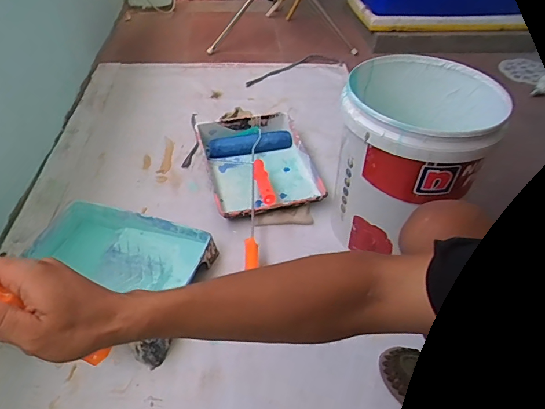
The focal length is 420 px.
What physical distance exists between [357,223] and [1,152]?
86.5 cm

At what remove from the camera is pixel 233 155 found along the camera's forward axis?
1.121 metres

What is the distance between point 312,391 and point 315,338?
0.366m

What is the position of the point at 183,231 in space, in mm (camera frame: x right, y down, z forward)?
(-189, 57, 888)

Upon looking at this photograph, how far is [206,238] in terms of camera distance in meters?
0.875

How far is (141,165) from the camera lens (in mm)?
1124

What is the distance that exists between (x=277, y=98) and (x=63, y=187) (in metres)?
0.699

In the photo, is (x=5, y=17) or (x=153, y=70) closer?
(x=5, y=17)

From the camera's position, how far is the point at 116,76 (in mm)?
1418

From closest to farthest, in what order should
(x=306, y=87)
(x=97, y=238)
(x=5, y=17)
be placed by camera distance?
(x=97, y=238), (x=5, y=17), (x=306, y=87)

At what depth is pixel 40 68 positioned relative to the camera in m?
1.219

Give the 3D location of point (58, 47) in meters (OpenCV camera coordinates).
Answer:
(-0.664, -0.487, 1.297)

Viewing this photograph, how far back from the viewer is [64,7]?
52.63 inches

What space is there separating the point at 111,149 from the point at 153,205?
0.258m

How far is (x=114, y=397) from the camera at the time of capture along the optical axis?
27.22 inches

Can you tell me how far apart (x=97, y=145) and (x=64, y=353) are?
0.946 metres

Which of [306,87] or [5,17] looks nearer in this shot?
[5,17]

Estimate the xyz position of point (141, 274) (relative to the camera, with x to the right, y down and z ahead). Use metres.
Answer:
(-0.261, 0.140, 0.832)

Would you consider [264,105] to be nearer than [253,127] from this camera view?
No

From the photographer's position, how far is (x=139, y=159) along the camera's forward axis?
3.729ft

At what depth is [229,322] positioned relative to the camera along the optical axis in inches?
14.38

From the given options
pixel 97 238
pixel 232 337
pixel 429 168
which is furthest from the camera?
pixel 97 238

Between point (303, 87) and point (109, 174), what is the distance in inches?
28.11
